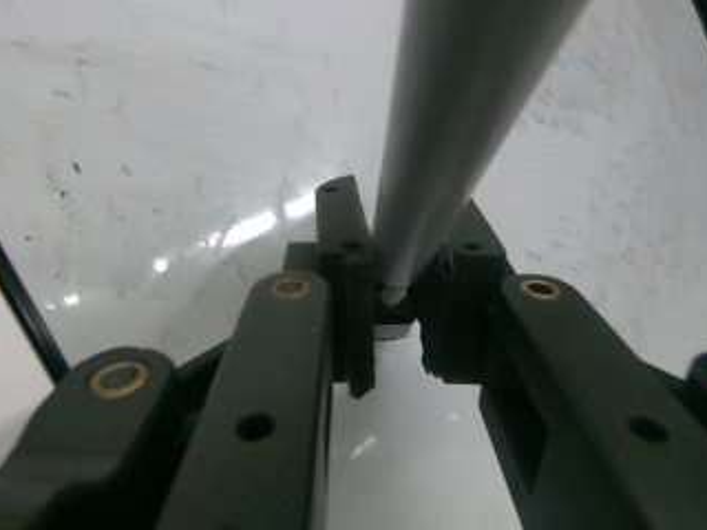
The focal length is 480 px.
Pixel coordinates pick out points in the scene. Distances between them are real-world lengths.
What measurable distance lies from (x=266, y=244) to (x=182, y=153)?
28mm

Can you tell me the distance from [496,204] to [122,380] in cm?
13.3

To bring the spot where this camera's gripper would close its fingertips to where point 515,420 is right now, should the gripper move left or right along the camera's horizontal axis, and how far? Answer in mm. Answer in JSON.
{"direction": "right", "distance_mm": 21}

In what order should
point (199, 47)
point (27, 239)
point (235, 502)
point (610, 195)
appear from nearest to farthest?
point (235, 502) < point (27, 239) < point (199, 47) < point (610, 195)

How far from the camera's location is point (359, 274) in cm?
8.5

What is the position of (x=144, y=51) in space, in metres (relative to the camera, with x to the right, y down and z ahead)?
(-0.048, -0.049, 0.110)

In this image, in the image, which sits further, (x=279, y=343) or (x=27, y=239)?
(x=27, y=239)

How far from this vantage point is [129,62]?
10.8cm

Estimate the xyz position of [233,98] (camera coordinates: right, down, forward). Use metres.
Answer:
(-0.030, -0.042, 0.119)

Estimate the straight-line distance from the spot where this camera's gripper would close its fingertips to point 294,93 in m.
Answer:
0.052

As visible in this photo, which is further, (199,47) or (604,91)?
(604,91)

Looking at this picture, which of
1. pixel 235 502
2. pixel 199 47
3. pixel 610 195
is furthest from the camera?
pixel 610 195

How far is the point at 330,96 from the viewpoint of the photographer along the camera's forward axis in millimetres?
135

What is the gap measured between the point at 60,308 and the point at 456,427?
10.3cm

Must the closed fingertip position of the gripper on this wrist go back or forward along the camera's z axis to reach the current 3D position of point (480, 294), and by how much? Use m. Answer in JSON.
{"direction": "back", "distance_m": 0.020}

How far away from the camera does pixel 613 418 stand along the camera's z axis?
5.5cm

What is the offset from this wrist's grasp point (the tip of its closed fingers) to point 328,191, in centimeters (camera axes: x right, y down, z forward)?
(-1.2, -1.4, 1.2)

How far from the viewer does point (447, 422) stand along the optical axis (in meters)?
0.134

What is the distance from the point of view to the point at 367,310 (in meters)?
0.088

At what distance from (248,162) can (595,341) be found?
0.087m

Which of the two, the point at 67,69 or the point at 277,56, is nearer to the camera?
the point at 67,69

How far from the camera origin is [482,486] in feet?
0.447

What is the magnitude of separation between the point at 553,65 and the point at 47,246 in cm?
19.8

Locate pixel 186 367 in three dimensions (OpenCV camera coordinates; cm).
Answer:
(-2.6, 1.6, 7.5)

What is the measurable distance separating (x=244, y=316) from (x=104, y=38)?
0.254ft

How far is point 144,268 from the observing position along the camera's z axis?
0.101 meters

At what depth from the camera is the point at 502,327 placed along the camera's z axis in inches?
3.14
